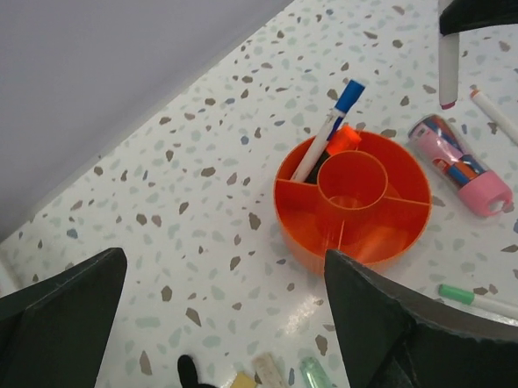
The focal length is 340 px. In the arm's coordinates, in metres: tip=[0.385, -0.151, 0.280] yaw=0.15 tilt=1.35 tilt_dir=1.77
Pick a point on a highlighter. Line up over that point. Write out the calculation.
Highlighter: pixel (320, 385)
Spot straight below the gripper: (283, 334)
Gap right in the image ≈ 0.034 m
Gap up in the image ≈ -0.051 m
Image right, in the arm's axes = (cos(yaw), sin(yaw)) = (cos(0.15), sin(0.15)) = (0.989, 0.149)
Image up, in the arm's axes = (-sin(yaw), cos(yaw)) = (-0.149, 0.989)
Move = gap right · image right + gap up · image up = 0.034 · (0.989, 0.149) + (-0.051) · (-0.149, 0.989) = (0.041, -0.045) m
New position = tip + move = (0.385, -0.151) + (0.041, -0.045) = (0.426, -0.196) m
Length of the move = √(0.041² + (-0.045)²) = 0.061 m
Lined up before the move (within 0.02 m)? 0.061 ≥ 0.02, so no
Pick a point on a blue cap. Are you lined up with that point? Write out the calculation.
Blue cap: pixel (351, 95)
Spot straight below the gripper: (283, 334)
Gap right in the image ≈ 0.092 m
Gap up in the image ≈ 0.199 m
Image right, in the arm's axes = (cos(yaw), sin(yaw)) = (cos(0.15), sin(0.15)) = (0.989, 0.149)
Image up, in the arm's axes = (-sin(yaw), cos(yaw)) = (-0.149, 0.989)
Move = gap right · image right + gap up · image up = 0.092 · (0.989, 0.149) + 0.199 · (-0.149, 0.989) = (0.061, 0.211) m
New position = tip + move = (0.385, -0.151) + (0.061, 0.211) = (0.446, 0.060) m
Length of the move = √(0.061² + 0.211²) = 0.220 m
Lined up (within 0.02 m)? 0.220 ≥ 0.02, so no
